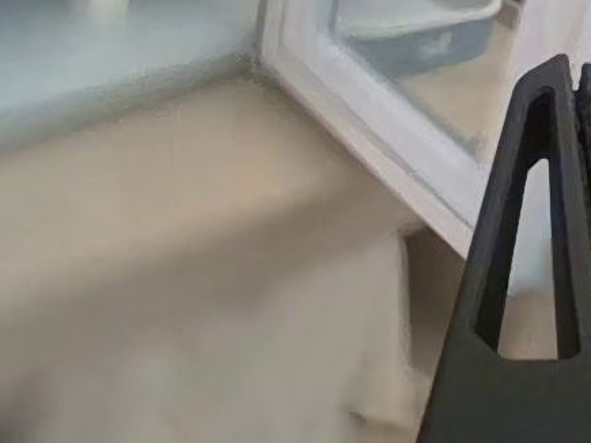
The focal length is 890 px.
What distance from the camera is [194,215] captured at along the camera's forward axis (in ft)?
2.33

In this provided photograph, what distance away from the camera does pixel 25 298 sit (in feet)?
2.02

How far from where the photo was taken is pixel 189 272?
70.0 centimetres

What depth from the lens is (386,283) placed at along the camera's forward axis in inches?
43.53

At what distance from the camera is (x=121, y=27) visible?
827 millimetres

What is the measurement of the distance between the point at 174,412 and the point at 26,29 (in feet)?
1.33

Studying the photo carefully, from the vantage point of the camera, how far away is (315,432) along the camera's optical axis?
1.10 metres

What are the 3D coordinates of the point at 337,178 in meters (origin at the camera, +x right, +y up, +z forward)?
(0.039, 0.039, 0.787)

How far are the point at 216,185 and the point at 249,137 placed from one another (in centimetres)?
8.2

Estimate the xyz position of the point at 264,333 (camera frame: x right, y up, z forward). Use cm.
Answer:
(-2.8, -11.9, 100.4)

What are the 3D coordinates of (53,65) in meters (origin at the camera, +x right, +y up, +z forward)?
(-0.190, 0.128, 0.760)

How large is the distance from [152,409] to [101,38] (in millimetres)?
371

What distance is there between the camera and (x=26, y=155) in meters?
0.74

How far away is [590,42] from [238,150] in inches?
14.36

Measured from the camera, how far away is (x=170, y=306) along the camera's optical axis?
0.71 metres

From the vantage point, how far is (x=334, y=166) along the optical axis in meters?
0.80
